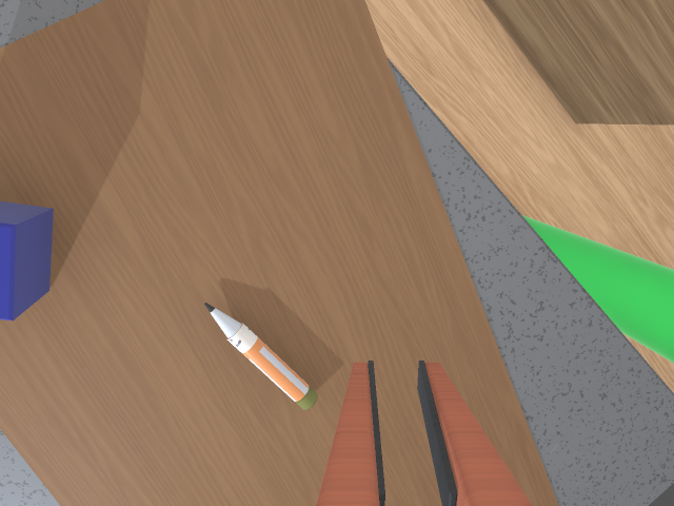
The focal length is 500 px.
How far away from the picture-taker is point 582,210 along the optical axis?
984 millimetres

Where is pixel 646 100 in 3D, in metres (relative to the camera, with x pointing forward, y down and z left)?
(0.723, -0.218, -0.443)

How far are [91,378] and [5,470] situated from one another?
7.8 centimetres

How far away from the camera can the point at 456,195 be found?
29.9cm

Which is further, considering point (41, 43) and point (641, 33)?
point (641, 33)

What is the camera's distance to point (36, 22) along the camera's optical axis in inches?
9.61

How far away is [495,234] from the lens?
1.014ft

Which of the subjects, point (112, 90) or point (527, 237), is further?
point (527, 237)

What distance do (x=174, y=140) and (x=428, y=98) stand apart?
69.7 centimetres

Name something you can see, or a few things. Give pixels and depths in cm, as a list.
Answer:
- marker (265, 359): 29.2 cm

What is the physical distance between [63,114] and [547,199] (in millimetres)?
895

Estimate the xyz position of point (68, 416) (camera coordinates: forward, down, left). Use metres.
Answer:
(0.296, 0.096, 0.157)

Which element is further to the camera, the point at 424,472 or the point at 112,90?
the point at 424,472

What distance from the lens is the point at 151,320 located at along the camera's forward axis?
0.29 m

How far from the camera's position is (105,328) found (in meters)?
0.29

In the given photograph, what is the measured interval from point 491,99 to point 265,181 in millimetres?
736

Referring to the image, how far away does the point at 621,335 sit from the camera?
342 mm

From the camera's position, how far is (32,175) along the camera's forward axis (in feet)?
0.85
